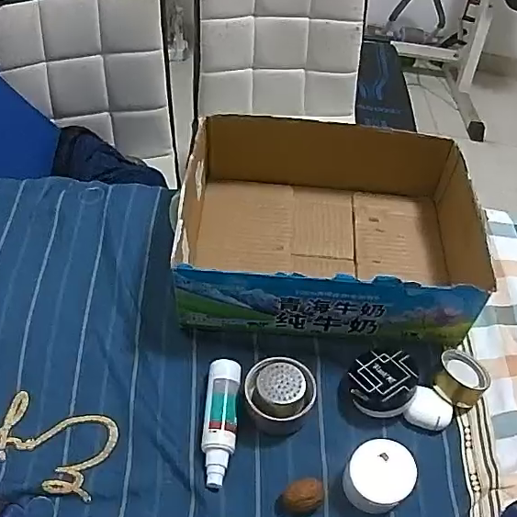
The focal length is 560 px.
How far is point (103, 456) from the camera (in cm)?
54.1
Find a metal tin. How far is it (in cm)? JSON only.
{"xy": [279, 395], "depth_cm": 54.2}
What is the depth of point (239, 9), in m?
1.121
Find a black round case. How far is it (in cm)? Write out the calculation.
Pixel: (381, 380)
Edges: (347, 384), (419, 384)
Size in the image = 419 - 347 = 72 px
True size: about 7.5 cm
Distance = focal length * true size / size in the image = 560 * 7.5 / 72 = 58.3 cm
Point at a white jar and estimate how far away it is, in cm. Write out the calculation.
Pixel: (381, 475)
Edges: (351, 503), (406, 448)
Size in the image = sqrt((406 - 351)^2 + (503 - 448)^2) = 78 px
True size: about 7.6 cm
Distance = focal length * true size / size in the image = 560 * 7.6 / 78 = 54.6 cm
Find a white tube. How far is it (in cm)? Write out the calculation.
Pixel: (219, 420)
Edges: (214, 489), (225, 359)
Size in the image = sqrt((225 - 214)^2 + (489 - 359)^2) = 130 px
True size: about 13.5 cm
Distance = focal length * true size / size in the image = 560 * 13.5 / 130 = 58.2 cm
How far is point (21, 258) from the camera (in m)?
0.649
